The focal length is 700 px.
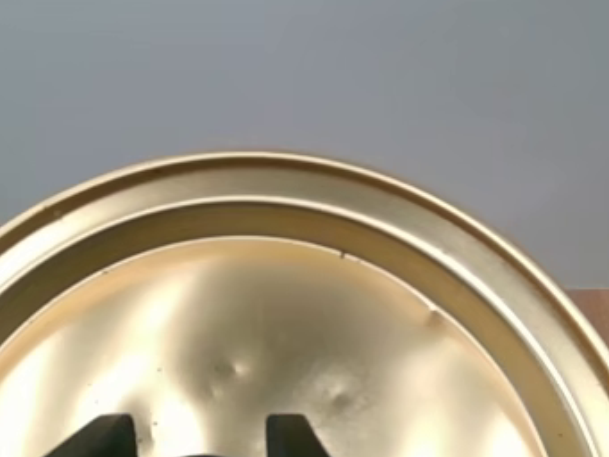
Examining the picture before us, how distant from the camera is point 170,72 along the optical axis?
1.691 feet

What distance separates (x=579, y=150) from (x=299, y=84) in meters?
0.205

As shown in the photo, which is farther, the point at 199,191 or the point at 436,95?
the point at 436,95

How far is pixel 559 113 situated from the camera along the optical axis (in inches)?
19.15

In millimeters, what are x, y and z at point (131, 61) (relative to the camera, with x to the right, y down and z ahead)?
(-128, -123, 514)

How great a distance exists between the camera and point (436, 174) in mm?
536

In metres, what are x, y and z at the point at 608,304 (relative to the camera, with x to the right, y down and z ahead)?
(0.241, 0.061, 0.558)

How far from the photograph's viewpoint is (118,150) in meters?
0.573

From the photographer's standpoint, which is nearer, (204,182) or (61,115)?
(204,182)

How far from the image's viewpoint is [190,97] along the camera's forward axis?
1.731 feet

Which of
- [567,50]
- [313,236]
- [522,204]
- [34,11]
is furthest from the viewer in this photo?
[522,204]

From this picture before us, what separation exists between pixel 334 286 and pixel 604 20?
0.355 metres

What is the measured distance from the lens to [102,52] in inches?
20.20

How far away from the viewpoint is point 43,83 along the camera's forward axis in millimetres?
539

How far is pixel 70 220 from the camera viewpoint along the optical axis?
0.559ft

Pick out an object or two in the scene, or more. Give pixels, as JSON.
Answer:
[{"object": "gold lid", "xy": [283, 306]}]

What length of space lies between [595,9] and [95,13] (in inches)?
13.00
